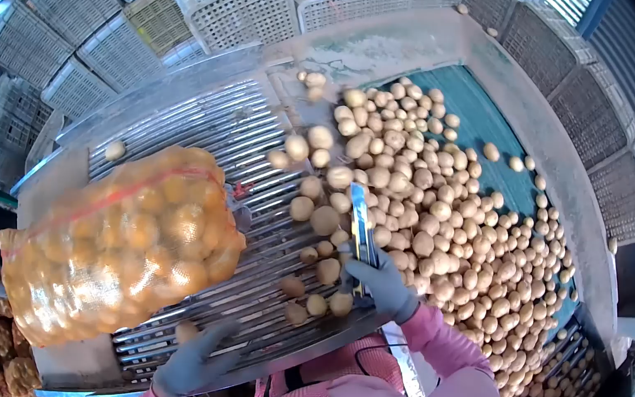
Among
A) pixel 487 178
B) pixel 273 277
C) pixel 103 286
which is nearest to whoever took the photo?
pixel 103 286

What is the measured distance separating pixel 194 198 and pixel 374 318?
1.287 feet

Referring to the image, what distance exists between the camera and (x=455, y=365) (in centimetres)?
28.4

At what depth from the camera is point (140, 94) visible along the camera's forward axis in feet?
1.882

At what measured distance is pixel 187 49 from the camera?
3.030 ft

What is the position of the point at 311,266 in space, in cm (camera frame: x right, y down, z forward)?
(-1.2, 14.9, 54.7)

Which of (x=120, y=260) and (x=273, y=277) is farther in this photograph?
(x=273, y=277)

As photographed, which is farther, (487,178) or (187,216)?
(487,178)

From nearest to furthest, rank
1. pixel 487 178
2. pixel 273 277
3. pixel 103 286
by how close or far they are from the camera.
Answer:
pixel 103 286 < pixel 273 277 < pixel 487 178

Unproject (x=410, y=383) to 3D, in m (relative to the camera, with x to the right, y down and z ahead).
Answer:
(0.243, 0.453, 0.482)

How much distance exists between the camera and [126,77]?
0.898m

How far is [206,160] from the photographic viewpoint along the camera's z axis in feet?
1.460

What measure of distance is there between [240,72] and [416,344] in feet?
2.682

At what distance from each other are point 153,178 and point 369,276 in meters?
0.382

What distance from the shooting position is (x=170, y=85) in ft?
1.962

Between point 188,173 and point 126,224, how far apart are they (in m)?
0.136

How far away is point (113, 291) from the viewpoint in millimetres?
297

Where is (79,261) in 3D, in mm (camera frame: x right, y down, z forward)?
(-403, 103, 282)

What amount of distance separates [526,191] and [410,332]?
2.680 ft

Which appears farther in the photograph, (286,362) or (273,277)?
(273,277)

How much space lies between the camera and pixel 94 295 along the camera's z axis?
0.940 ft

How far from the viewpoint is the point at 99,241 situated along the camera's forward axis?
0.301m

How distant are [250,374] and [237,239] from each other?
0.244 metres
